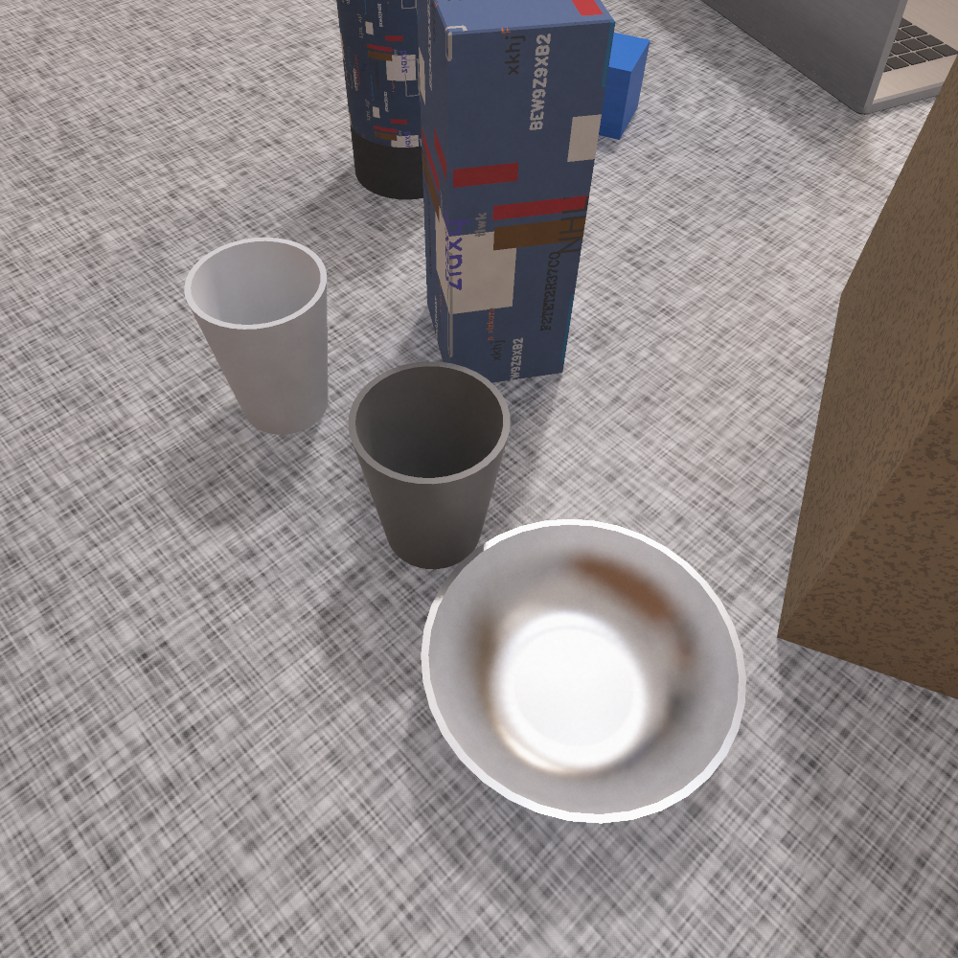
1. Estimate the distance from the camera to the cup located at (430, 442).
40 cm
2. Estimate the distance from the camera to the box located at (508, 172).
36 cm
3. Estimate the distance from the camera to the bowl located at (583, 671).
36 cm
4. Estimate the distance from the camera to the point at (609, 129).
63 cm
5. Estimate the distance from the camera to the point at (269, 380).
40 cm
